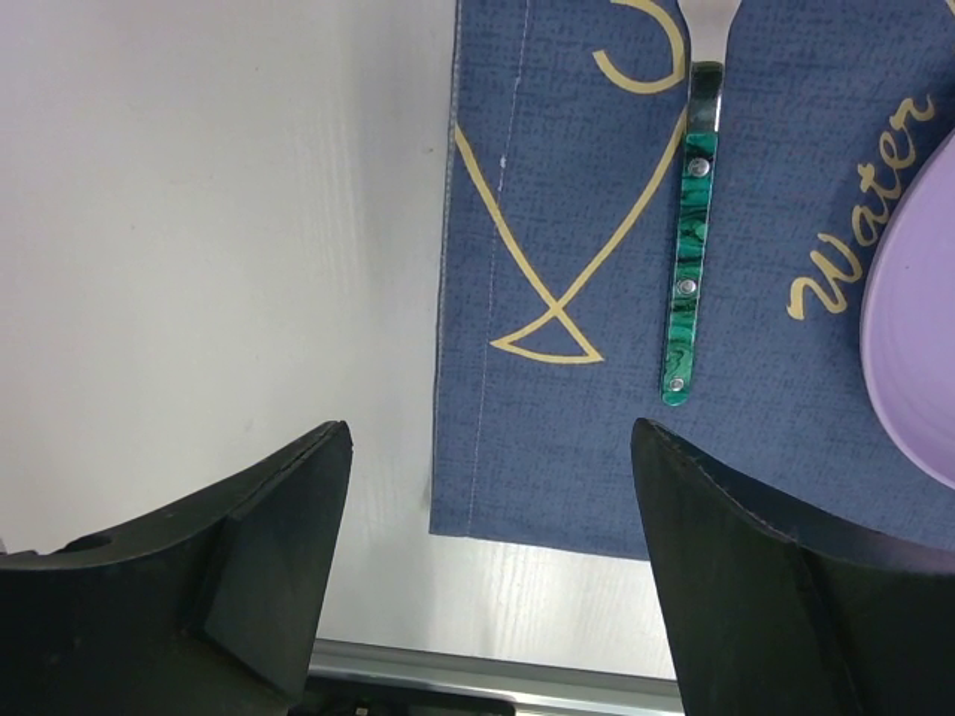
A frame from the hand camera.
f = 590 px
[request] How far are the gripper fingertips from the fork? No need to be exact. Answer in a sentence.
[reply] The straight-line distance between the gripper tips and the fork is 5 inches.
[request] At what distance from the camera does the blue cloth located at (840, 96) appear? No need to be exact. Answer in a sentence.
[reply] Relative to the camera, the blue cloth sits at a depth of 8 inches.
[request] Report fingertip-to-lilac plate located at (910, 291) range. No need to be exact. Answer in a sentence.
[reply] The lilac plate sits 7 inches from the gripper's fingertips.
[request] Relative to my gripper, is the blue cloth on the left or the right? Answer in a sentence.
[reply] Relative to my fingers, the blue cloth is on my right.
